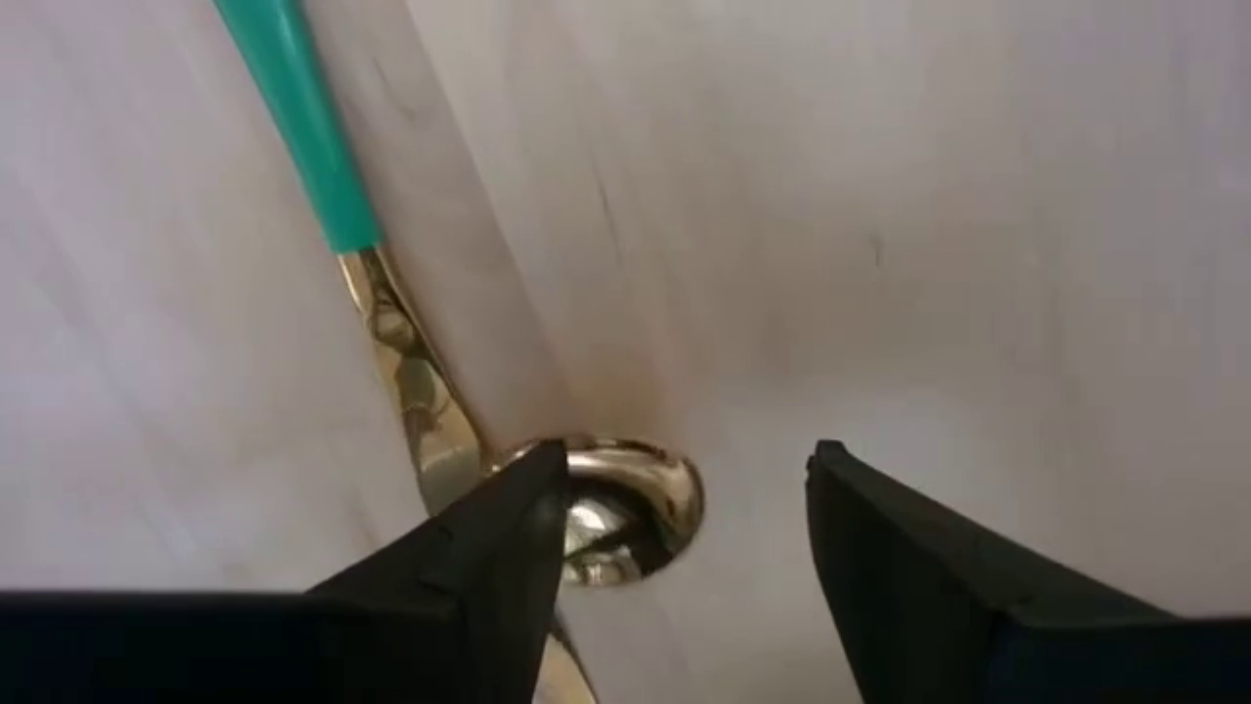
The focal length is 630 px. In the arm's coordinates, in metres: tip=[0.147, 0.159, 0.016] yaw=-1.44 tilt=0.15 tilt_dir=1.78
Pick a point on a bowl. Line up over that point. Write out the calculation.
Bowl: at (585, 513)
Where the gripper would land: (697, 399)
Gap right in the picture: about -0.021 m
Gap up in the picture: about -0.018 m
Picture right, in the arm's axes = (cos(yaw), sin(yaw)) = (cos(-1.44), sin(-1.44)) = (0.130, -0.991)
Picture up, in the arm's axes = (-sin(yaw), cos(yaw)) = (0.991, 0.130)
Move = gap right * picture right + gap up * picture up = -0.021 * (0.130, -0.991) + (-0.018) * (0.991, 0.130) = (-0.021, 0.018) m
Goal = tip + move = (0.147, 0.159) + (-0.021, 0.018) = (0.126, 0.177) m
Length of the move = sqrt((-0.021)^2 + 0.018^2) = 0.028 m
Already lined up (within 0.02 m)? 0.028 >= 0.02, so no
